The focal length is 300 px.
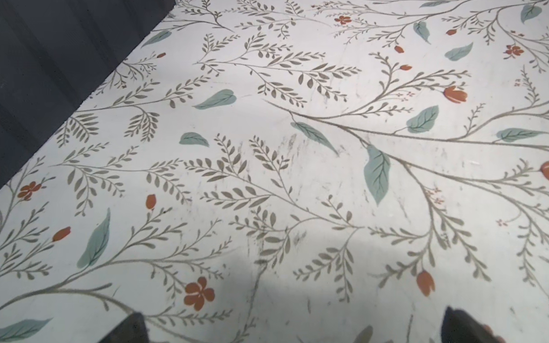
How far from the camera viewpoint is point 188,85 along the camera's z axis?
0.808 feet

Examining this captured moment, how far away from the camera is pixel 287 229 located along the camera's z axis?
16.2 cm

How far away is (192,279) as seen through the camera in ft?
0.508

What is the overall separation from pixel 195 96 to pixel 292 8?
0.142m

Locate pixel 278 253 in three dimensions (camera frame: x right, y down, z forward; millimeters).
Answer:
(3, 38, 155)

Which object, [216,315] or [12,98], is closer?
[216,315]

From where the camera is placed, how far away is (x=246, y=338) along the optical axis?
5.35 inches

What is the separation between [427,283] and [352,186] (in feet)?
0.194

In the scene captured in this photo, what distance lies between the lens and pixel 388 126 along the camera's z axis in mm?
192

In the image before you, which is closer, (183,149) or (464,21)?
(183,149)

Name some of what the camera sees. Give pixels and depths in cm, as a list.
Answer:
- flowered mat (330, 121): 20.2 cm

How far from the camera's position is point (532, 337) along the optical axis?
118 mm

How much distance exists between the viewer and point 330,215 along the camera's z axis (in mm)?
163

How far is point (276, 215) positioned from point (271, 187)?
1.8cm

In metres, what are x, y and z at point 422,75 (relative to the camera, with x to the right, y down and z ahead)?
(0.112, -0.068, 0.216)

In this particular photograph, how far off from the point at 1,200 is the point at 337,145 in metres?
0.215

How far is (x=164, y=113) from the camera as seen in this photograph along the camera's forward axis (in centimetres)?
23.1

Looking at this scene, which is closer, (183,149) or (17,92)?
(183,149)
